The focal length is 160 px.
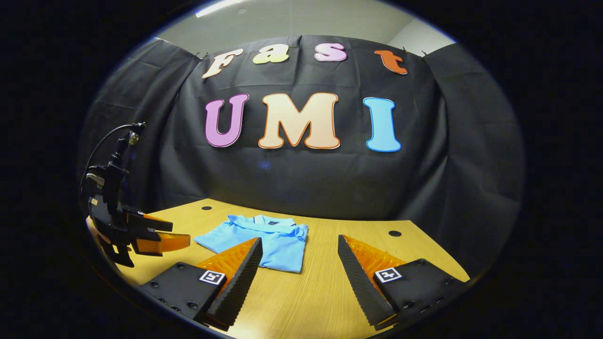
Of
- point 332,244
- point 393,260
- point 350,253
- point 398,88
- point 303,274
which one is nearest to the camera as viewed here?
point 393,260

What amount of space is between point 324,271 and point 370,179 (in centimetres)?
46.2

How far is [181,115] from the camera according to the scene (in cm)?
69.1

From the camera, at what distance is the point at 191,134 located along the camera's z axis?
2.281 feet

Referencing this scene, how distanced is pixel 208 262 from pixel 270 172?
0.602 metres

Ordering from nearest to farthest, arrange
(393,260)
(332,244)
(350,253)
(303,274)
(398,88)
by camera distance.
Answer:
(393,260) → (350,253) → (303,274) → (332,244) → (398,88)

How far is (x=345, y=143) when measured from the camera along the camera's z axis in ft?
1.999

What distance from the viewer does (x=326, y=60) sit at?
1.922 ft

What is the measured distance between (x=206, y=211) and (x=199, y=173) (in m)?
0.289

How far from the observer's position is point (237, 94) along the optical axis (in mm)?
646

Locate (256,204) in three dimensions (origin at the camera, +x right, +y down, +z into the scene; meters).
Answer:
(-0.231, 0.176, 0.717)

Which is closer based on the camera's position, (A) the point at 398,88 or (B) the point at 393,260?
(B) the point at 393,260

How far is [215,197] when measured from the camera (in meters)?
0.752

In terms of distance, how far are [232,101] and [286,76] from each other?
31.4cm

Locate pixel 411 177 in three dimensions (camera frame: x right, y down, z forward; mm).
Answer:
(503, 19, 570)

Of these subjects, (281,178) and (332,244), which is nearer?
(332,244)

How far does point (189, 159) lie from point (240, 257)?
901mm

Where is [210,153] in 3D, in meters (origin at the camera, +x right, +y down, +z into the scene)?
(-0.495, -0.121, 0.695)

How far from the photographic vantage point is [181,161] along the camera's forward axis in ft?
2.371

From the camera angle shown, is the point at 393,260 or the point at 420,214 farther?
the point at 420,214

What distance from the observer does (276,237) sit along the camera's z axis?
1.502 ft

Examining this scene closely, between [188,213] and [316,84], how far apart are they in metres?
0.911

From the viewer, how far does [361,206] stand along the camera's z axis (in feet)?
2.061
